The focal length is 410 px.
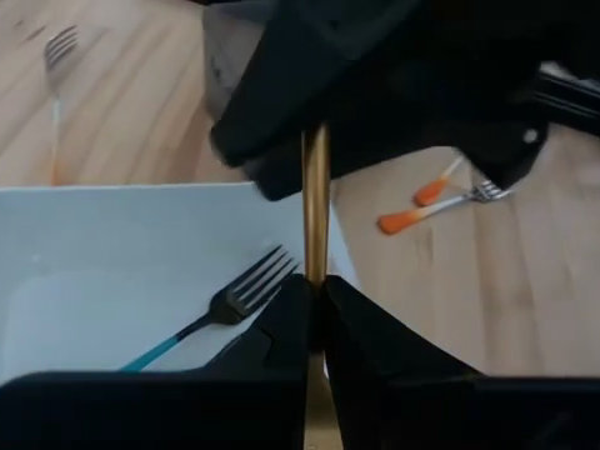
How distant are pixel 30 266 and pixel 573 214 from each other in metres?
0.486

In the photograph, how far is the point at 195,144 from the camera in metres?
0.343

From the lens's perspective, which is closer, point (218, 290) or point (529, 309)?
point (218, 290)

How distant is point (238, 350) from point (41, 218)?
195 mm

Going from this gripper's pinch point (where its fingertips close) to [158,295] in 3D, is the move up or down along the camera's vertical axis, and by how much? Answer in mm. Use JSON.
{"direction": "down", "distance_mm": 26}

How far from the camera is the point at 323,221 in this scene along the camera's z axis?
0.339 ft

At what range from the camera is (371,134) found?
0.120 metres

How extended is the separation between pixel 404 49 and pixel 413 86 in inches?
1.21

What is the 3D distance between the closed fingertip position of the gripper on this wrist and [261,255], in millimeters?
178

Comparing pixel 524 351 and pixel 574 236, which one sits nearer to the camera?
pixel 524 351

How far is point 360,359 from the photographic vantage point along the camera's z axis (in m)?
0.071

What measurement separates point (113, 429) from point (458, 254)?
1.163 feet

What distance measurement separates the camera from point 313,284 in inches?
3.95

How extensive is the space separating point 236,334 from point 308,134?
7.38 inches

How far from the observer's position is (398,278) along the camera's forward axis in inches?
12.75

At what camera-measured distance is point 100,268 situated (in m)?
0.258

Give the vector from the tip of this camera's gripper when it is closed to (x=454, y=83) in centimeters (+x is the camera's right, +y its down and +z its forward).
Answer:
(3.8, -6.0, 0.6)

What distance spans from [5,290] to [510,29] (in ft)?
0.876

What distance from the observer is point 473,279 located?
1.128 ft

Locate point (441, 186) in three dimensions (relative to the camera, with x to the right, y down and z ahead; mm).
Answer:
(135, -36, 394)

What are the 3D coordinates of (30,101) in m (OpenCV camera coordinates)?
(-0.221, -0.101, 0.321)

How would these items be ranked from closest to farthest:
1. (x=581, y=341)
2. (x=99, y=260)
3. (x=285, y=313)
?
(x=285, y=313), (x=99, y=260), (x=581, y=341)

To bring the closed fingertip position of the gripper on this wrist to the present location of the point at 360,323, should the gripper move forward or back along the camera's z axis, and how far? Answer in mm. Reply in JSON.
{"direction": "back", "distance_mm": 32}

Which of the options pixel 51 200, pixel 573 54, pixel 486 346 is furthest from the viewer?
pixel 486 346

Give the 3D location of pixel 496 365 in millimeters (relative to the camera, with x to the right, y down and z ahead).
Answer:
(146, 105, 305)

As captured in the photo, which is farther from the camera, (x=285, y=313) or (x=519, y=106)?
(x=519, y=106)

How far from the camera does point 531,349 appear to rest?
32.2cm
